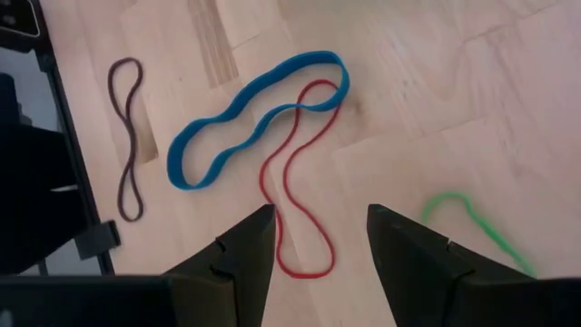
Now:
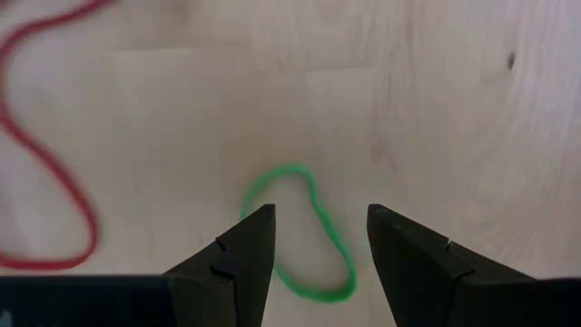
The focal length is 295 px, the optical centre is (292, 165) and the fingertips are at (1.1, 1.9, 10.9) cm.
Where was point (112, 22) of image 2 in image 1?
[330, 139]
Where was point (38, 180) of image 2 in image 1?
[305, 227]
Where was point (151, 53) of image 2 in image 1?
[352, 148]
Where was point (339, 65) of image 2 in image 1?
[463, 122]
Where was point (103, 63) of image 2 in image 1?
[329, 159]
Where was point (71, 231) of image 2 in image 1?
[321, 255]
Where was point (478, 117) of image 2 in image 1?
out of view
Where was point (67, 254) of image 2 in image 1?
[320, 269]
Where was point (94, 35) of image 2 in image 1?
[323, 147]
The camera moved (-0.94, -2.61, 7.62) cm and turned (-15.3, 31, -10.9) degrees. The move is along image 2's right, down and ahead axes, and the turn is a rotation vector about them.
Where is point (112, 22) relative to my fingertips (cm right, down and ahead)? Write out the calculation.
Same point in image 1: (330, 139)
Lens distortion: small
Corrected for the turn = (330, 139) rotated by (15.3, -31, 10.9) degrees = (174, 41)
Disparity in x = 174 - 112 = 62 px
Pixels from centre = 174 - 292 = -118 px
Depth = (focal length * move right - pixels from centre * move ahead) / disparity = (295 * (-0.94) - (-118) * 7.62) / 62 = (-277.3 - (-899.16)) / 62 = 621.86 / 62 = 10.0 cm
Right of the camera = (x - centre x) * depth / focal length = (112 - 292) * 10.0 / 295 = -6.1 cm
Down from the camera = (y - centre y) * depth / focal length = (22 - 165) * 10.0 / 295 = -4.8 cm
Offset = (right, down, depth) - fingertips = (-6.1, -4.8, 10.0) - (1.1, 1.9, 10.9) = (-7.2, -6.7, -0.9) cm
Between the fingers? no
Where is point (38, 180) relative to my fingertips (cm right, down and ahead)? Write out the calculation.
Same point in image 1: (305, 227)
Lens distortion: small
Corrected for the turn = (305, 227) rotated by (15.3, -31, 10.9) degrees = (127, 133)
Disparity in x = 127 - 38 = 89 px
Pixels from centre = 127 - 292 = -165 px
Depth = (focal length * move right - pixels from centre * move ahead) / disparity = (295 * (-0.94) - (-165) * 7.62) / 89 = (-277.3 - (-1257.3)) / 89 = 980 / 89 = 11.0 cm
Right of the camera = (x - centre x) * depth / focal length = (38 - 292) * 11.0 / 295 = -9.5 cm
Down from the camera = (y - centre y) * depth / focal length = (180 - 165) * 11.0 / 295 = 0.6 cm
Offset = (right, down, depth) - fingertips = (-9.5, 0.6, 11.0) - (1.1, 1.9, 10.9) = (-10.6, -1.3, 0.1) cm
Between the fingers? no
